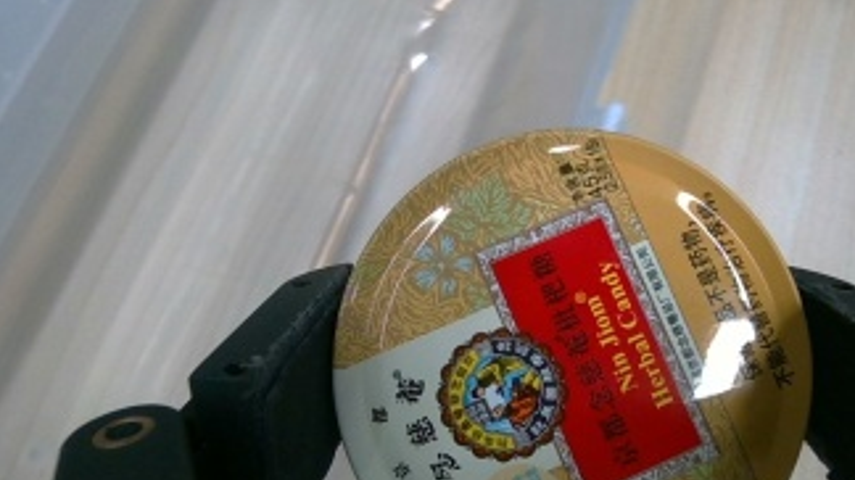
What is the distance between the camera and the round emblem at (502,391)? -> 7.7 cm.
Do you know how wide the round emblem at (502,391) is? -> 1.6 cm.
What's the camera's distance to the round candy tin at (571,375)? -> 7.7 cm.
